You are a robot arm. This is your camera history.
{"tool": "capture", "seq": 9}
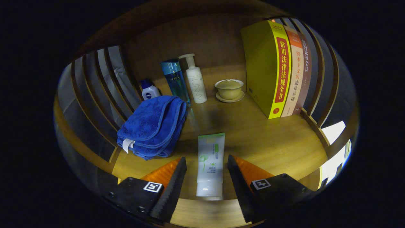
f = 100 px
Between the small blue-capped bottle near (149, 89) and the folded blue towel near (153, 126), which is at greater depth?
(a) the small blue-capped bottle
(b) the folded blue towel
a

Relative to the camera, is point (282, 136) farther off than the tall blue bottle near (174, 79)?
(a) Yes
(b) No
b

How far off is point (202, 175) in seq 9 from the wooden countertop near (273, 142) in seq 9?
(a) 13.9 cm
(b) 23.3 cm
a

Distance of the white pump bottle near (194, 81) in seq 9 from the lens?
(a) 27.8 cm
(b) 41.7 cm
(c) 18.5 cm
a

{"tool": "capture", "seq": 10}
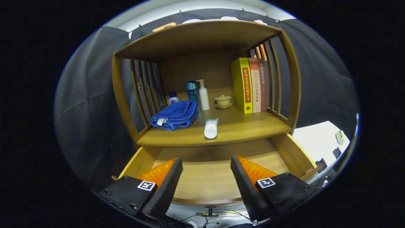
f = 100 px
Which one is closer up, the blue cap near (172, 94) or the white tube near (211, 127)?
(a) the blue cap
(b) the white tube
b

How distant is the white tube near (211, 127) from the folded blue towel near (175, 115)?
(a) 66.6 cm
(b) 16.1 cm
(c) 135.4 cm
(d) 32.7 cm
b

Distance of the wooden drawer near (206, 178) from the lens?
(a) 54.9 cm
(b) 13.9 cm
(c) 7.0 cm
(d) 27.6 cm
d

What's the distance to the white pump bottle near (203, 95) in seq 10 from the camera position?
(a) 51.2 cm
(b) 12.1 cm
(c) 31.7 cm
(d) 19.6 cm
a

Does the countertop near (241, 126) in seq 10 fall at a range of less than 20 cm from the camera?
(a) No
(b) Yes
a

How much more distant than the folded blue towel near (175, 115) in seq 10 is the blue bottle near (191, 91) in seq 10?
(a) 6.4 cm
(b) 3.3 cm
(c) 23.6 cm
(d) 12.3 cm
d

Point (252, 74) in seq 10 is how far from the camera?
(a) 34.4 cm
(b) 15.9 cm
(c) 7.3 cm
a

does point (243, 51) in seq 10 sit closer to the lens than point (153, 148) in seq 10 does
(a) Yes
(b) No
b

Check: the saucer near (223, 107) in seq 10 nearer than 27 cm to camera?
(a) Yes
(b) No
b

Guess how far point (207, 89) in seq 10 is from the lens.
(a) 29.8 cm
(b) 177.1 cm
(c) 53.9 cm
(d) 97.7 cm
c

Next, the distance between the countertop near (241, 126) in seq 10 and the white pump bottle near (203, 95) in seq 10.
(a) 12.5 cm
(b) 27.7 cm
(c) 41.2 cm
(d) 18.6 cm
b

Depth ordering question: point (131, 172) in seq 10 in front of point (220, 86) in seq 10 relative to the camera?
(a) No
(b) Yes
b

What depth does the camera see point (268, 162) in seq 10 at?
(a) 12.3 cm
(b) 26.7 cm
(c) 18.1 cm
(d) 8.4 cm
b

